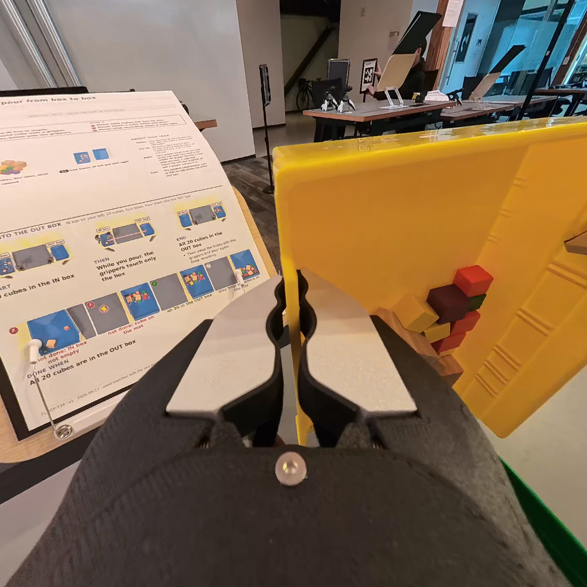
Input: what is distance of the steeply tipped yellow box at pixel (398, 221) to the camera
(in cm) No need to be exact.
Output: I'd estimate 17 cm.
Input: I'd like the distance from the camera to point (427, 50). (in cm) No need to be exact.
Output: About 343 cm from the camera.
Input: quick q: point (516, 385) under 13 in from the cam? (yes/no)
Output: Yes
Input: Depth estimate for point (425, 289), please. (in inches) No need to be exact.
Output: Its depth is about 8 in.
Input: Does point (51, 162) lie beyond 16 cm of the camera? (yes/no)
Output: Yes
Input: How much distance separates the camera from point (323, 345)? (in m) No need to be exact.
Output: 0.08 m.
